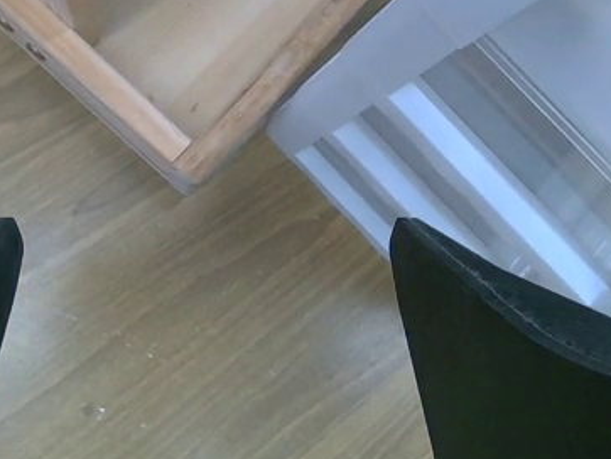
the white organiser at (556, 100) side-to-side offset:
right 0.095 m
